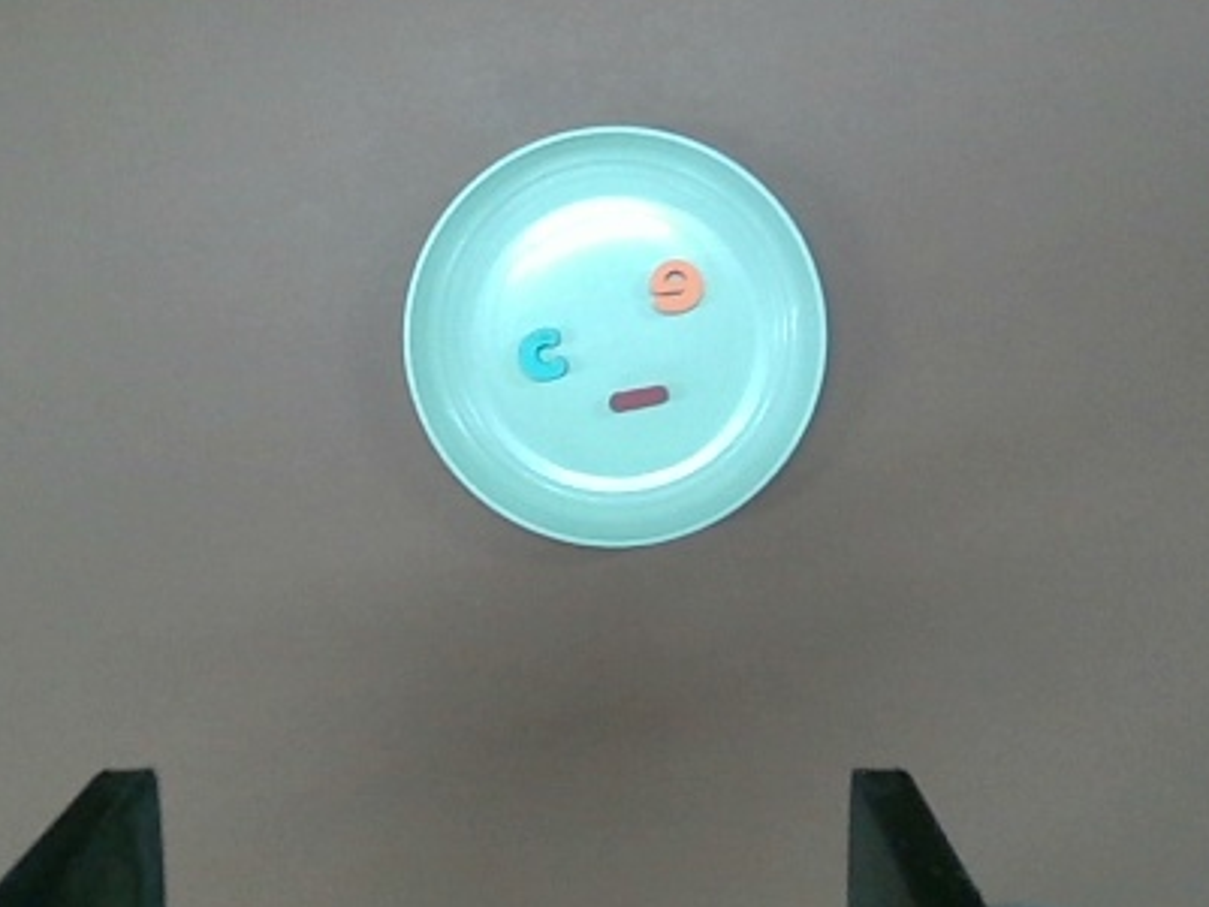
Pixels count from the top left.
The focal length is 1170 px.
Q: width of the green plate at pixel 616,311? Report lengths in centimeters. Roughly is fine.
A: Approximately 20 centimeters
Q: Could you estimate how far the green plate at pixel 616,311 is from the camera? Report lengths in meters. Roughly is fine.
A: Approximately 0.57 meters
